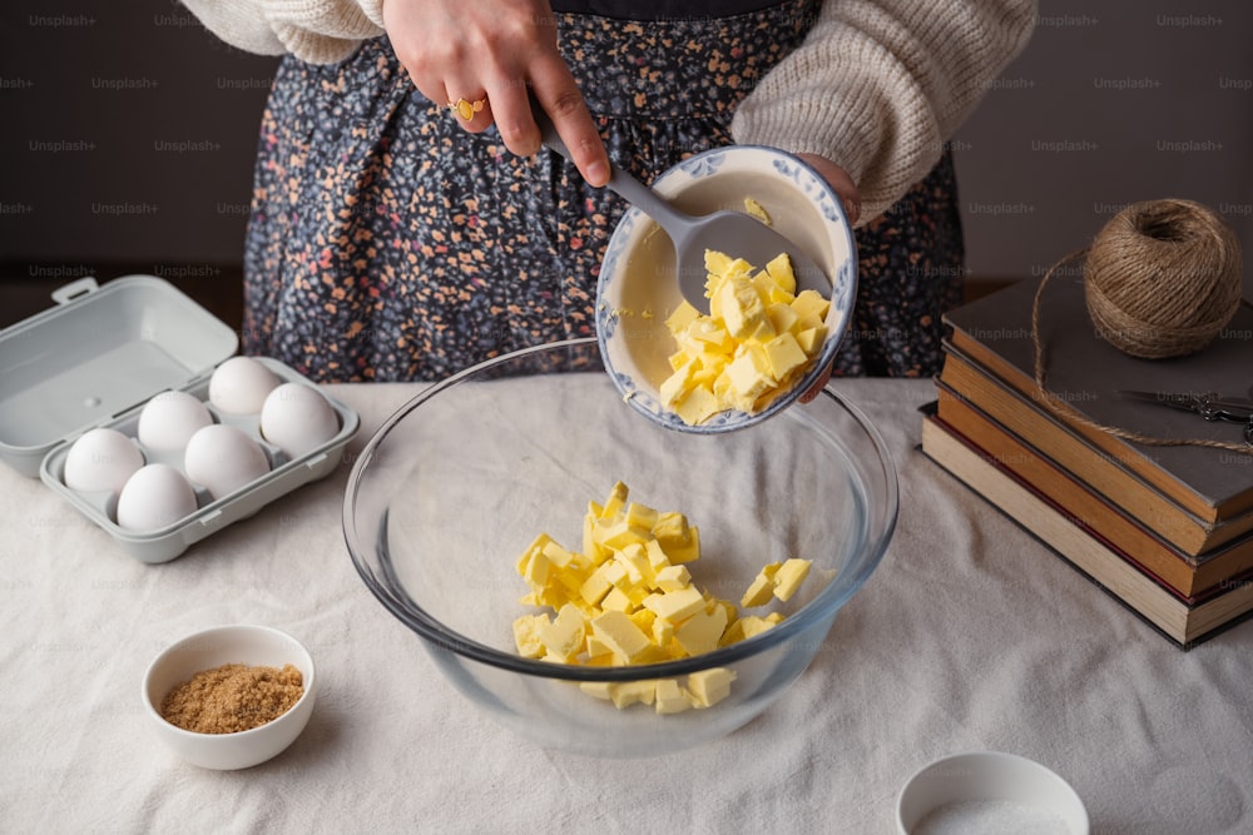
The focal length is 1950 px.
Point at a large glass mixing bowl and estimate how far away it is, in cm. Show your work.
Position in the image: (546, 482)
Edges: (343, 523), (885, 546)
Size in the image = sqrt((885 - 343)**2 + (546 - 523)**2) = 542 px
Physical size ~ 28.7 cm
Depth = focal length * physical size / size in the image = 1950 * 28.7 / 542 = 103.3 cm
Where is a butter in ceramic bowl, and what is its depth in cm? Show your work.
Position in the image: (659, 293)
Edges: (622, 393), (810, 168)
Size in the image = sqrt((810 - 622)**2 + (393 - 168)**2) = 293 px
Physical size ~ 14.7 cm
Depth = focal length * physical size / size in the image = 1950 * 14.7 / 293 = 97.8 cm
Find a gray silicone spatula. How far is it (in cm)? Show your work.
Position in the image: (702, 232)
Edges: (531, 109), (830, 297)
Size in the image = sqrt((830 - 531)**2 + (297 - 109)**2) = 353 px
Physical size ~ 17.4 cm
Depth = focal length * physical size / size in the image = 1950 * 17.4 / 353 = 96.1 cm
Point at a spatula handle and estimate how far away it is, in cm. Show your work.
Position in the image: (615, 178)
Edges: (531, 114), (682, 228)
Size in the image = sqrt((682 - 531)**2 + (228 - 114)**2) = 189 px
Physical size ~ 9.3 cm
Depth = focal length * physical size / size in the image = 1950 * 9.3 / 189 = 96.0 cm
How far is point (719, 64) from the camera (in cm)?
116.3
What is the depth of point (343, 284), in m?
1.279
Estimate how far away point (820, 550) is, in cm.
101.8
